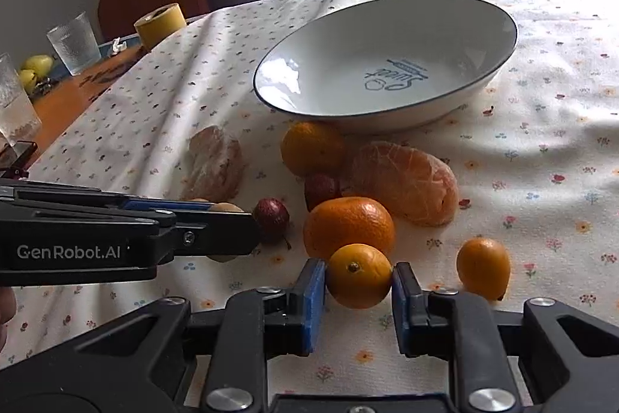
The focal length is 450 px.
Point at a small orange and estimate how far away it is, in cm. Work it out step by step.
Position in the image: (356, 272)
Endpoints: (358, 244), (358, 309)
Apparent size = 309 - 244 = 65 px
Real size ≈ 2.1 cm
Distance from the camera = focal length * real size / apparent size = 450 * 2.1 / 65 = 14.5 cm
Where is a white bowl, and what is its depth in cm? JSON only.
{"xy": [386, 64], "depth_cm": 38.1}
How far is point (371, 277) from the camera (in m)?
0.13
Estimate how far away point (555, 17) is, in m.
0.40
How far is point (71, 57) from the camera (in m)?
0.69
